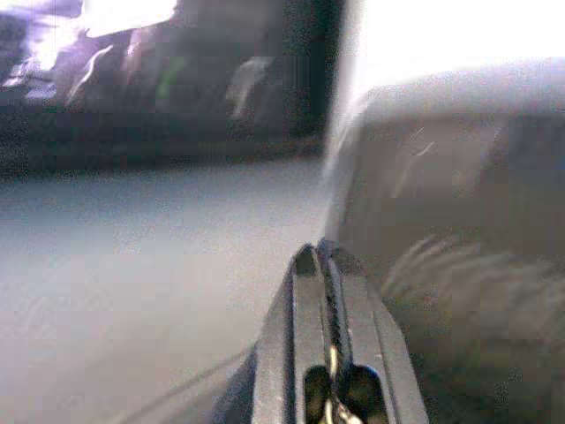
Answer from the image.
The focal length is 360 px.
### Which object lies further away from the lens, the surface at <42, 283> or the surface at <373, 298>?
the surface at <42, 283>

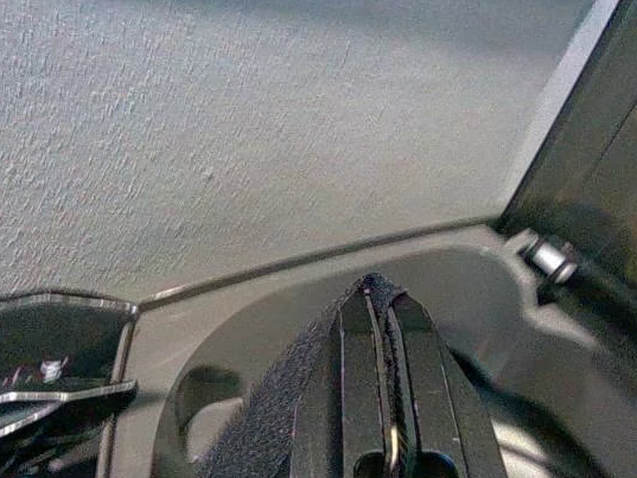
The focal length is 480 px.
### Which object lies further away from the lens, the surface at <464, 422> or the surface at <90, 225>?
the surface at <90, 225>

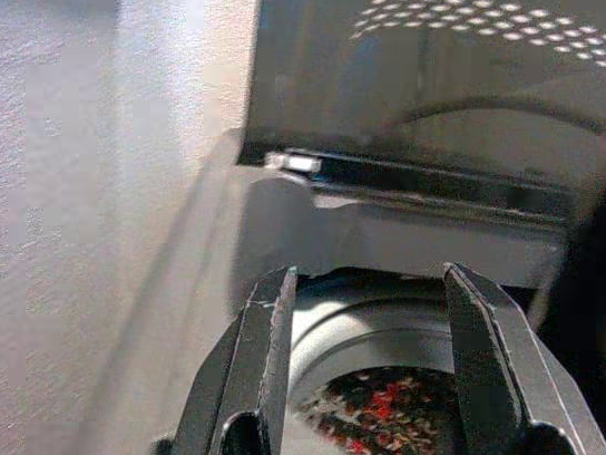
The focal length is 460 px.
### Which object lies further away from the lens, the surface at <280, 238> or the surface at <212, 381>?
the surface at <280, 238>

